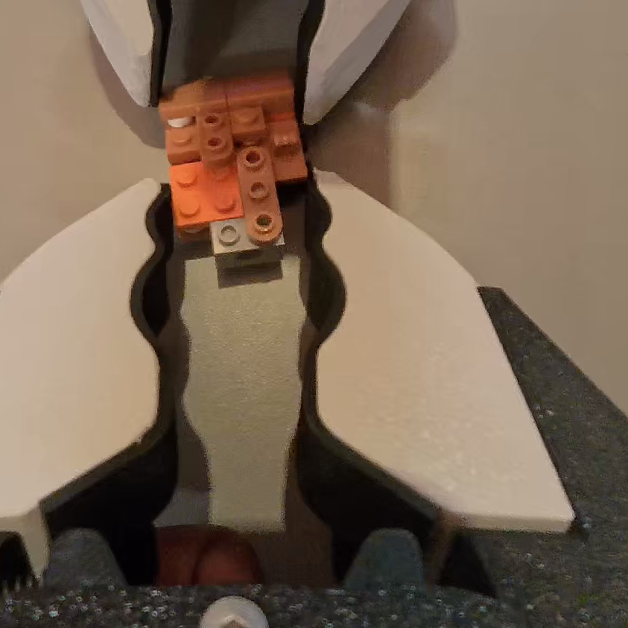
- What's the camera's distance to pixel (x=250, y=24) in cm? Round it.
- Roughly 16cm.
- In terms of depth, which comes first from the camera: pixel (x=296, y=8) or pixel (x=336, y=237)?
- Pixel (x=336, y=237).
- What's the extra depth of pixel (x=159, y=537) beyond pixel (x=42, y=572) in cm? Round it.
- Roughly 5cm.
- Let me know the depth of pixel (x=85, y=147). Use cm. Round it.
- Roughly 15cm.
